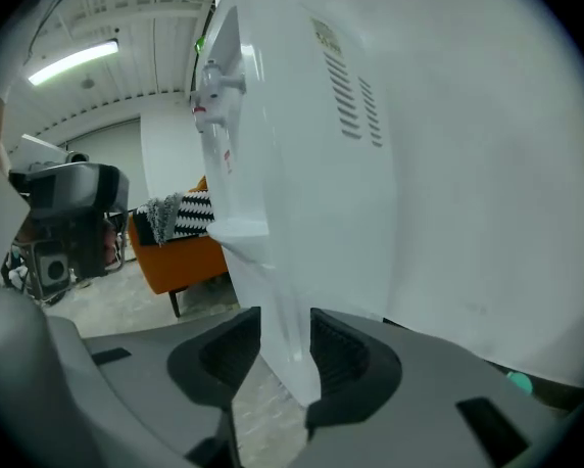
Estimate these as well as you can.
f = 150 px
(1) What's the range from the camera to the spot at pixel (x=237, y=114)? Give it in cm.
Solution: 19.0
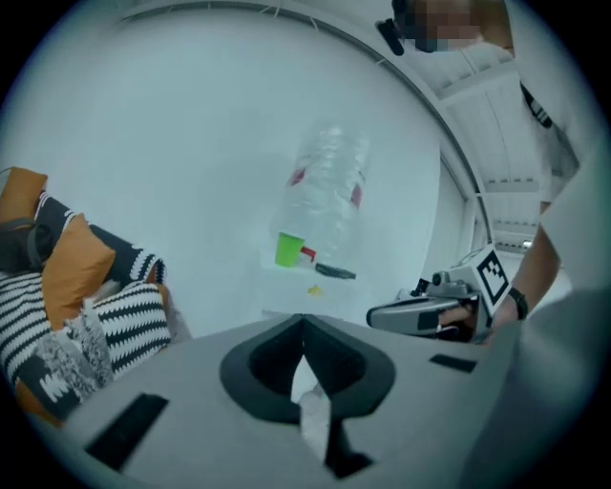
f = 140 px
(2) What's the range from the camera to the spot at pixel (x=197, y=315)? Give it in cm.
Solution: 54.3
